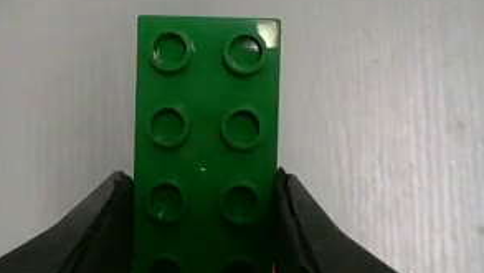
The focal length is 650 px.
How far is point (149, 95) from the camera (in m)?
0.144
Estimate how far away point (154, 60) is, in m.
0.142
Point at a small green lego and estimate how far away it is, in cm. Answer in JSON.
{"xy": [208, 73], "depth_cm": 14.3}
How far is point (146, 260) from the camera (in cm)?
14.1
